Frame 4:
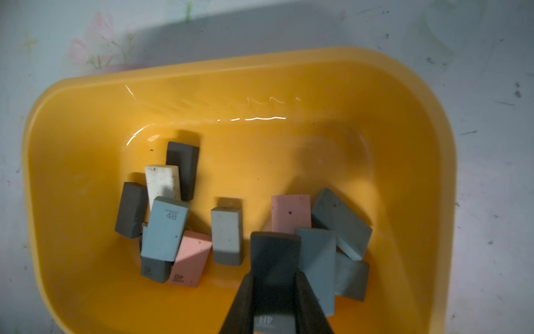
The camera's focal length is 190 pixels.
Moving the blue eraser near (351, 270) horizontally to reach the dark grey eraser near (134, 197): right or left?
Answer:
left
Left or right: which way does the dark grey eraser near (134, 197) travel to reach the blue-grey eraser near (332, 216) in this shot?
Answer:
right
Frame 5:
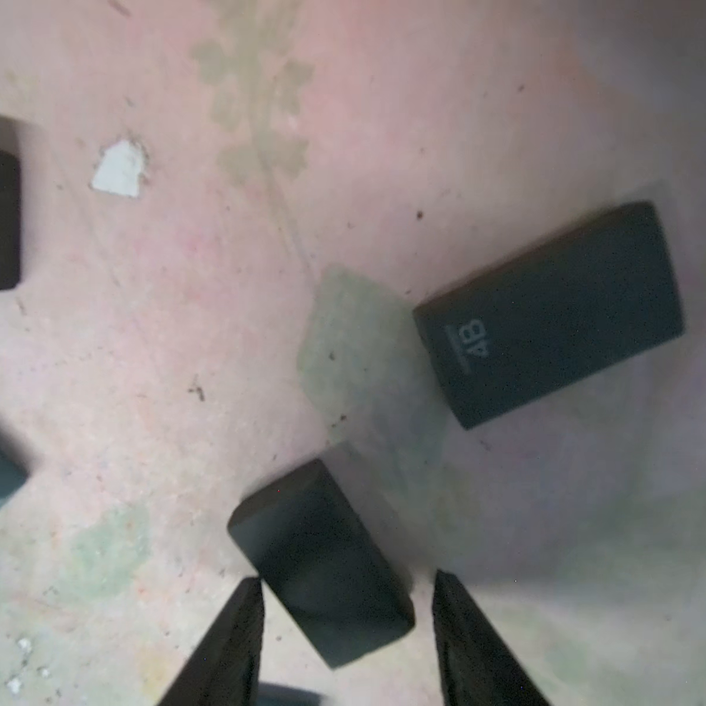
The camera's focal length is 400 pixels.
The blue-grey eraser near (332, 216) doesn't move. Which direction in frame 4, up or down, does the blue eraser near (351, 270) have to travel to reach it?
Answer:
up
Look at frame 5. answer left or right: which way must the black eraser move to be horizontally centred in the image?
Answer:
left
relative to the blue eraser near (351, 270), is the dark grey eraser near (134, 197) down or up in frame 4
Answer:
up
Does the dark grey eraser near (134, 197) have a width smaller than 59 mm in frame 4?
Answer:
yes
